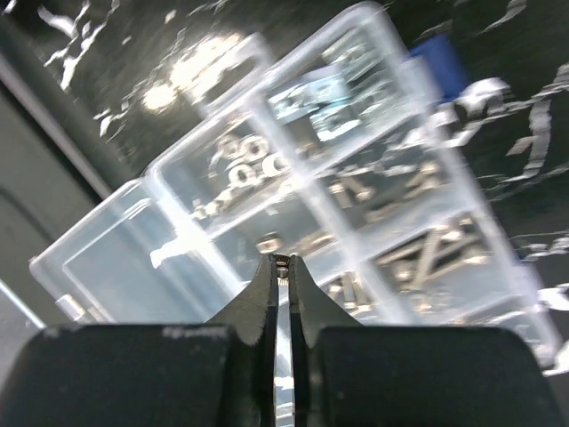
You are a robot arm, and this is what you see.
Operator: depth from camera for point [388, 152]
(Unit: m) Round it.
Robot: I'd estimate 0.19m.
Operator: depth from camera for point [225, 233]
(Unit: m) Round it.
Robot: I'd estimate 0.23m.
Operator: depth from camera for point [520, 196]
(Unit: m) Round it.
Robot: I'd estimate 0.19m.
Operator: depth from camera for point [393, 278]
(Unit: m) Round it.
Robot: I'd estimate 0.21m.
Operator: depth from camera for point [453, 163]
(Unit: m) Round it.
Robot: I'd estimate 0.19m.
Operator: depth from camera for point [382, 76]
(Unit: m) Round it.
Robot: I'd estimate 0.17m.
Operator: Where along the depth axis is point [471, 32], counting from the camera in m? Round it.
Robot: Roughly 0.17m from the viewpoint.
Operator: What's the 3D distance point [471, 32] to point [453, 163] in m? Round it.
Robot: Around 0.06m, point to point.
